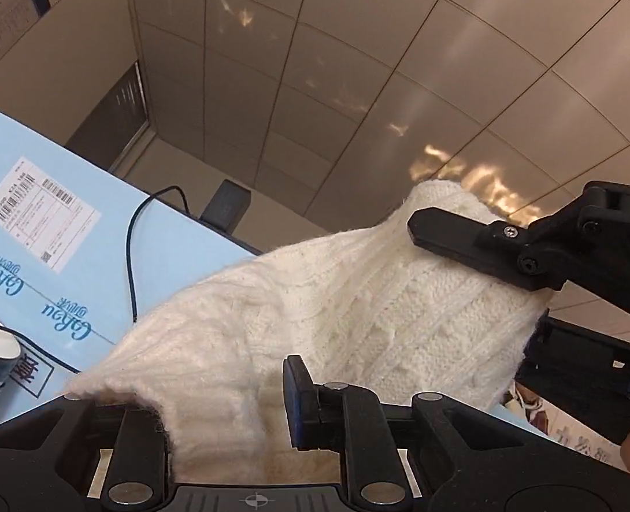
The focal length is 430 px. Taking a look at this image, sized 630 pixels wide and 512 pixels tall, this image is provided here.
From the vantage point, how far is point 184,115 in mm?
3690

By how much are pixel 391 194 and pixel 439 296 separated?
10.818ft

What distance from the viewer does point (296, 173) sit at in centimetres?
377.6

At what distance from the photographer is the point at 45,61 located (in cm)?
204.9

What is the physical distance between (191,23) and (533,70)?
212.6 cm

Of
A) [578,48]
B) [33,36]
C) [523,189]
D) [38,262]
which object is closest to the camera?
[38,262]

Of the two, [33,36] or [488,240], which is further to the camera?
[33,36]

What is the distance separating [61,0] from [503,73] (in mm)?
2434

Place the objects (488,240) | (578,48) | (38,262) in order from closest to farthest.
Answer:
(488,240)
(38,262)
(578,48)

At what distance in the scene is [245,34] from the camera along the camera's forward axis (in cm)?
244.1

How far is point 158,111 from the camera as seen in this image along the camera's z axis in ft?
12.519

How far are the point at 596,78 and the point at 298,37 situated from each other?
1.637 m

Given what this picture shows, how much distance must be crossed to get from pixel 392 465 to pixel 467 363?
87mm

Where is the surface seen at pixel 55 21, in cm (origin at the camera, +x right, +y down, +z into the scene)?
(-146.9, -140.6, 191.2)

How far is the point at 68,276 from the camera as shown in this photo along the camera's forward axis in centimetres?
36.1

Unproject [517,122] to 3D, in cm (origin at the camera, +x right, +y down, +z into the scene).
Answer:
(111.5, -71.7, 208.5)

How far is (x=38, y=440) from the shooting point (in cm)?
6.8

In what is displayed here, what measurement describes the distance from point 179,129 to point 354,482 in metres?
4.317

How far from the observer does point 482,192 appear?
277.1cm

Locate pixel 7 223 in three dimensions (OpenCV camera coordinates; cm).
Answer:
(-31.1, -3.5, 35.8)

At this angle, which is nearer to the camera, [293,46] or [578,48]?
[578,48]

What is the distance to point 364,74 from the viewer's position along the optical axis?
233.9cm

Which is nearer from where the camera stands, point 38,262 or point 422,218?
point 422,218
